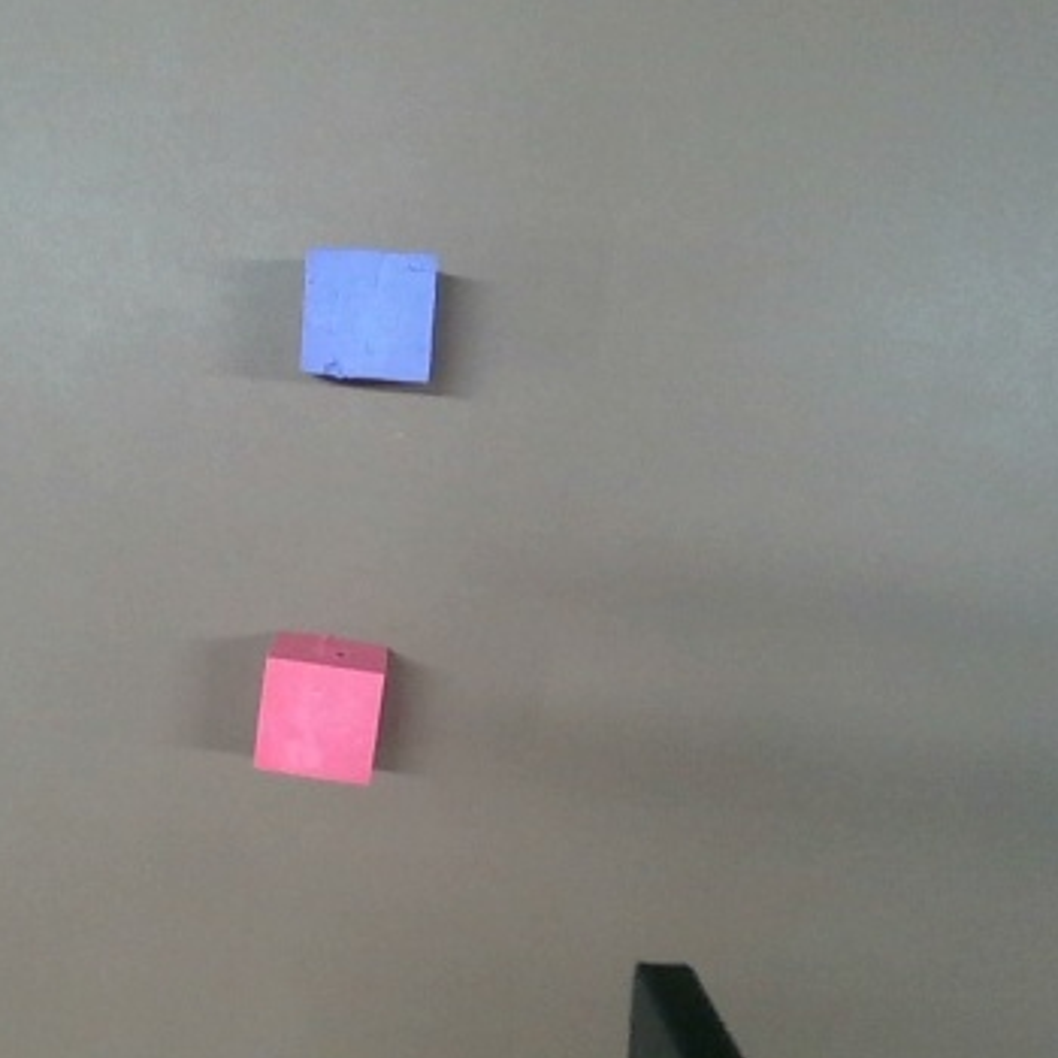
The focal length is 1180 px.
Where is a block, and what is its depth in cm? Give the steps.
Position in the image: (321, 708)
Edges: (260, 699), (380, 715)
Size in pixels = sqrt((380 - 260)**2 + (715 - 699)**2) = 121 px
Physical size ~ 6.1 cm
Distance = focal length * physical size / size in pixels = 1180 * 6.1 / 121 = 59.5 cm
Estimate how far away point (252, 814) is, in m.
0.66
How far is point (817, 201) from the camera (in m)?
0.59
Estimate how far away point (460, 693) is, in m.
0.64
